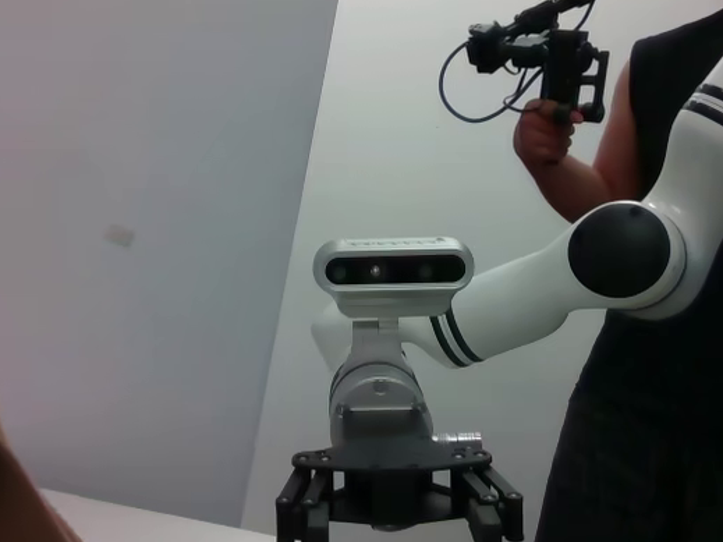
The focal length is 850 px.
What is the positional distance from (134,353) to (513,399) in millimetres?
523

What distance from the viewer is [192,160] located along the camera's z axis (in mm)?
982

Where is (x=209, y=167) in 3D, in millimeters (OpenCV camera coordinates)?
(-179, -122, 993)

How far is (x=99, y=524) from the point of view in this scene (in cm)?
73.4

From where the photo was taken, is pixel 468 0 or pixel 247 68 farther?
pixel 468 0

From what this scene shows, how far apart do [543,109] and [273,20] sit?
1.180 ft

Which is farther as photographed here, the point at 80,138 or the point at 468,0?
the point at 468,0

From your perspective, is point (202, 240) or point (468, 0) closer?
point (202, 240)

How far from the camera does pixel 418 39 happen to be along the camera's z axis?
1.145 m

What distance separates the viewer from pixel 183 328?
100.8cm

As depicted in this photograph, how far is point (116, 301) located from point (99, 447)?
17.2cm

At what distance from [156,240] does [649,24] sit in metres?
0.766

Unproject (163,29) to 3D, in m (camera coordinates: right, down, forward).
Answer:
(-0.222, -0.271, 0.943)

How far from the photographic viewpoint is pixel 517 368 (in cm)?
119.0

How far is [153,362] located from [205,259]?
135 millimetres

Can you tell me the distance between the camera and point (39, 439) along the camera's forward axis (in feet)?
3.125

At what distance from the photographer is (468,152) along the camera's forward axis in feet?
3.933

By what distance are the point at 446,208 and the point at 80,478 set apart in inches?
23.25

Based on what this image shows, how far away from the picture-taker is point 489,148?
3.979 feet

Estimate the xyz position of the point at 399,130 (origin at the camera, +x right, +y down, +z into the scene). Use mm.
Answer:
(51, -191, 1146)

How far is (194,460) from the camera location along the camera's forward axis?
1042 mm
